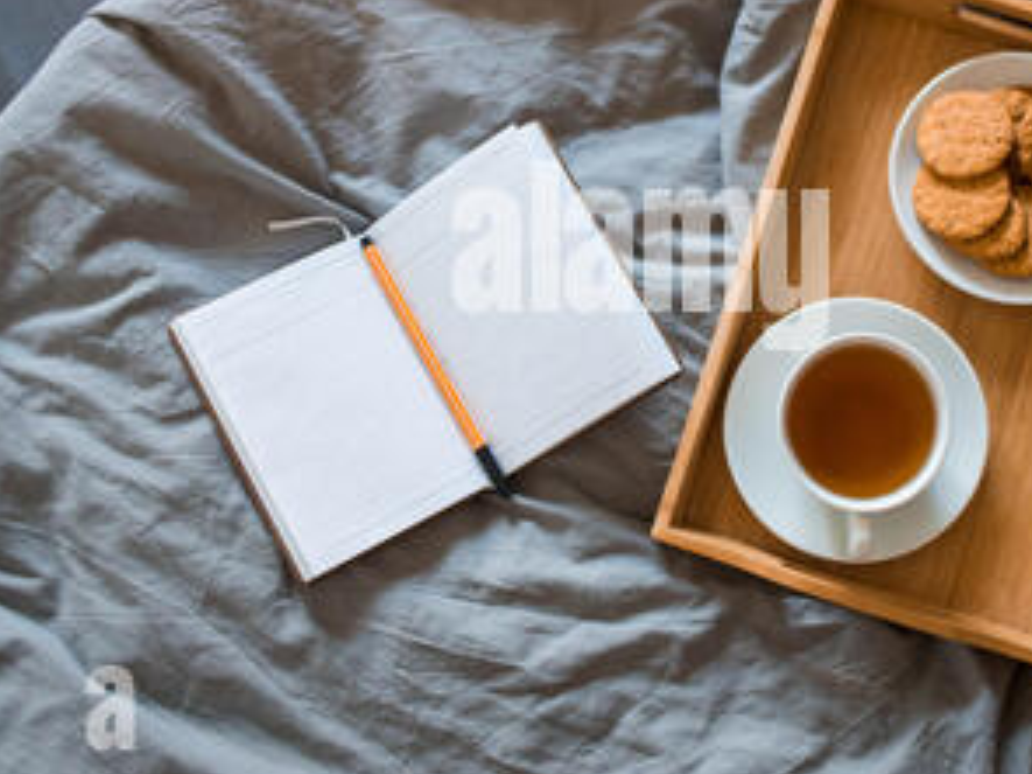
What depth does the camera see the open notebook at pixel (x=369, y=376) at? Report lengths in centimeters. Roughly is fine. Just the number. 86
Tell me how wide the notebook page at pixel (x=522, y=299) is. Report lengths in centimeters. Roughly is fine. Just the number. 11
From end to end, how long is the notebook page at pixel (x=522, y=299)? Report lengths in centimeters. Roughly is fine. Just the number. 17
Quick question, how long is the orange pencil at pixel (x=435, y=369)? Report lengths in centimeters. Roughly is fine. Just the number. 17
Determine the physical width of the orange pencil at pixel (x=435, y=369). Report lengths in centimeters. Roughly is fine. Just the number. 1
